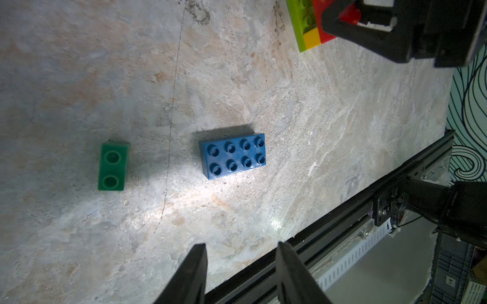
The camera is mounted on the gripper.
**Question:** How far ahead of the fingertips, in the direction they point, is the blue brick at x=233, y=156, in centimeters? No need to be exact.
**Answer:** Something like 8cm.

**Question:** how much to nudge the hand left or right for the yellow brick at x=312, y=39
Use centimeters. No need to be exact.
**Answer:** About 8cm to the right, I think.

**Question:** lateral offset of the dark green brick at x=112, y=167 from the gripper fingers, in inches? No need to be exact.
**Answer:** Probably 3in to the left.

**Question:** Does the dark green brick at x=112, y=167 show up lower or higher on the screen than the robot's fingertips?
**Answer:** In the frame, the dark green brick at x=112, y=167 appears higher than the robot's fingertips.

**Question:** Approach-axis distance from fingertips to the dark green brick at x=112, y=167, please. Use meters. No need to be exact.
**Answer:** Looks like 0.04m.

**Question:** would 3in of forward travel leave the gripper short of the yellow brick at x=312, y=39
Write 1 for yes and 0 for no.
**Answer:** 1

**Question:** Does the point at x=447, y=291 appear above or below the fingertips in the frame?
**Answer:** The point at x=447, y=291 appears below the fingertips in the frame.

